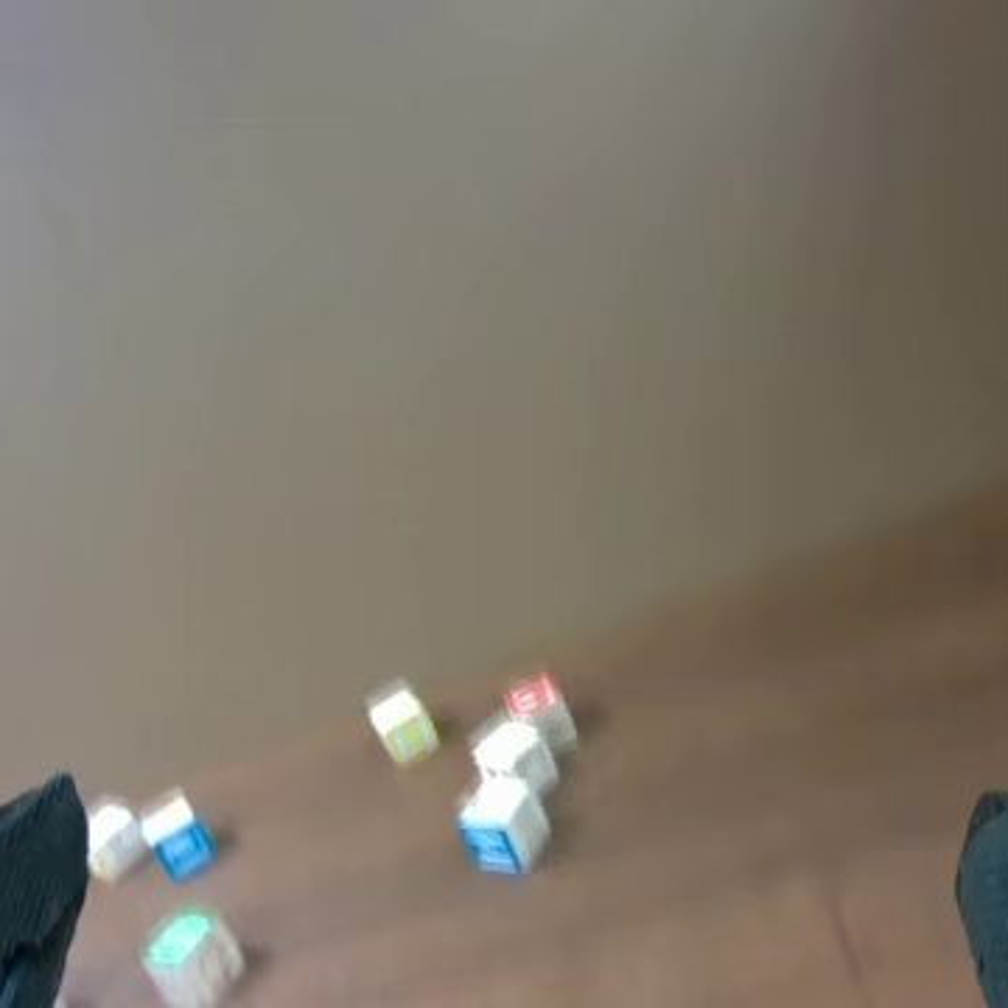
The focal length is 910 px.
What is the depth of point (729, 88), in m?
0.561
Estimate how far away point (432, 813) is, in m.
0.517
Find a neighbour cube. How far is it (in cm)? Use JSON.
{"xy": [505, 827], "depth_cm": 43.7}
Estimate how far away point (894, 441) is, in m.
0.628
